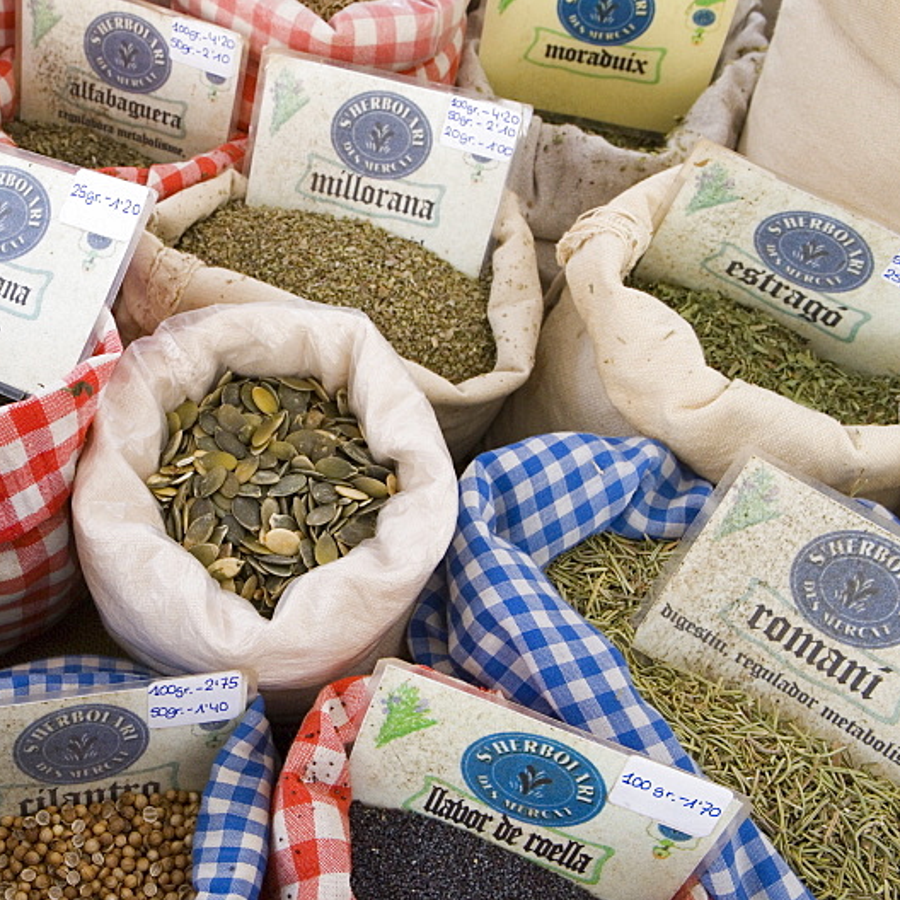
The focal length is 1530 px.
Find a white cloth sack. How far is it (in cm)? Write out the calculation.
Position in the image: (312, 602)
Endpoints: (268, 704), (278, 302)
Span in pixels = sqrt((278 - 268)**2 + (704 - 302)**2) = 402 px
Real span ~ 11.8 cm
Distance = focal length * real span / span in pixels = 1530 * 11.8 / 402 = 44.9 cm
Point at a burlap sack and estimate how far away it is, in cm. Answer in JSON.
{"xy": [713, 409], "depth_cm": 46.7}
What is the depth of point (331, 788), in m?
0.420
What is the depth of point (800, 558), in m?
0.430
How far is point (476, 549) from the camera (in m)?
0.453
